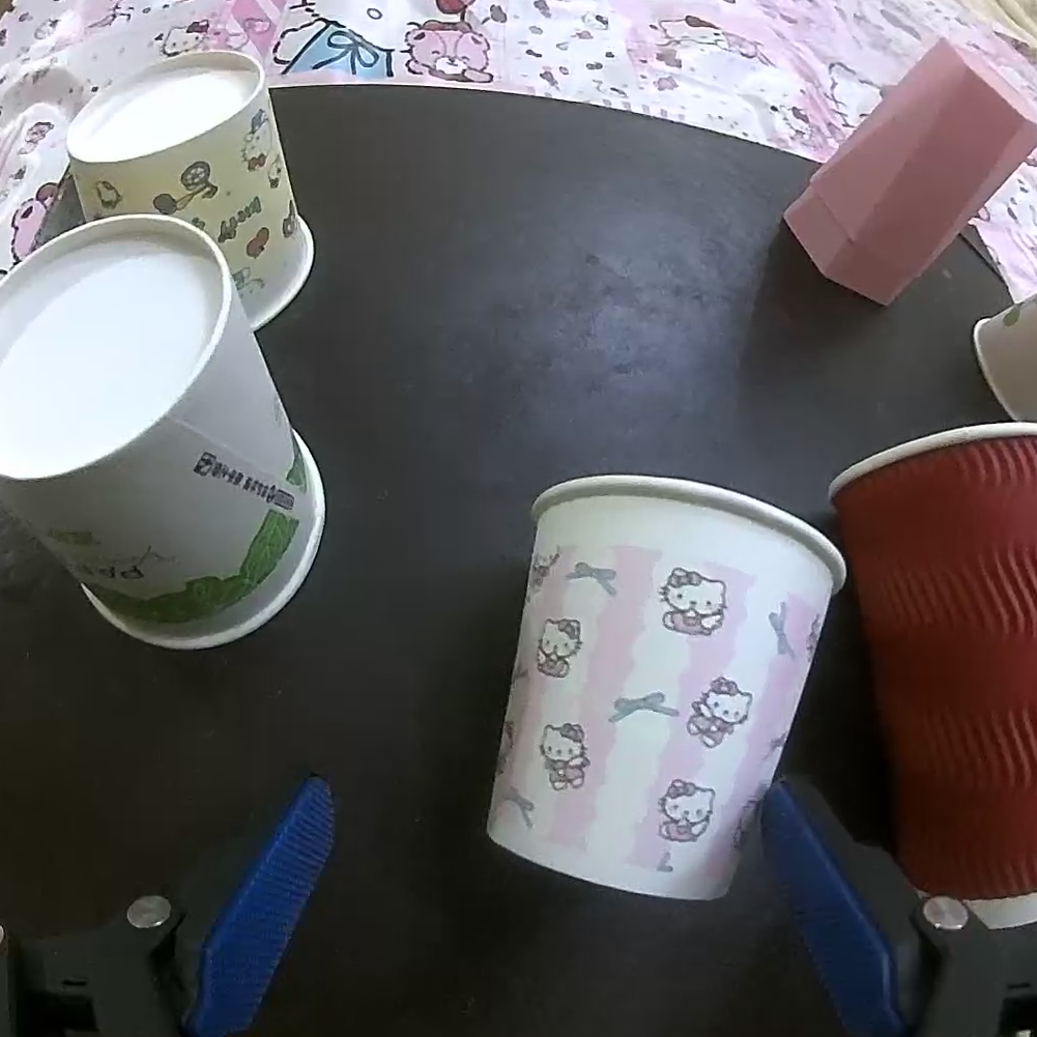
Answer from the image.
To slip past the red ribbed cup @ (x=969, y=543) without contact, should the gripper travel along the left or right part of the frame?

Left

If I stand where the camera is, which way do I move my hand to go from the white printed cup @ (x=675, y=604) to the red ribbed cup @ (x=969, y=543), left or right?

Right

Should the operator aim the camera further left or right to push the white printed cup @ (x=675, y=604) out of the frame sooner?

Left

